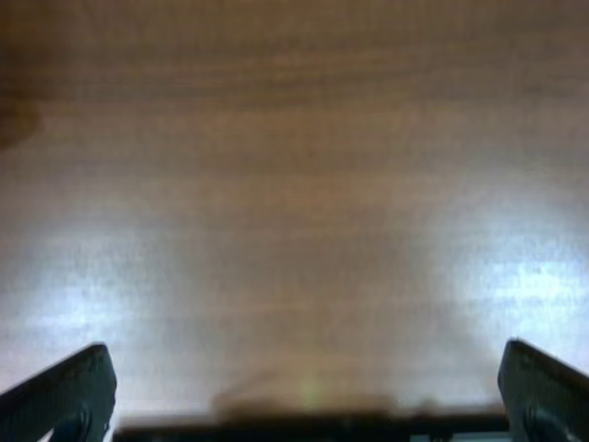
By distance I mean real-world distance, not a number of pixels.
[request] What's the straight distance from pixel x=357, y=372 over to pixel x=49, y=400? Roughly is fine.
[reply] 33 cm
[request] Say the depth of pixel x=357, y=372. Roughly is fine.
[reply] 37 cm
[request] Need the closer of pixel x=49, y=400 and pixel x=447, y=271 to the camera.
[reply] Pixel x=49, y=400
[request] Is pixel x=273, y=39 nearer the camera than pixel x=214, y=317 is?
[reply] Yes
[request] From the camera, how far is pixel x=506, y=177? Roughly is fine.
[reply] 29 cm
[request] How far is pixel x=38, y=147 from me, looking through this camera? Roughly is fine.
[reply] 29 cm
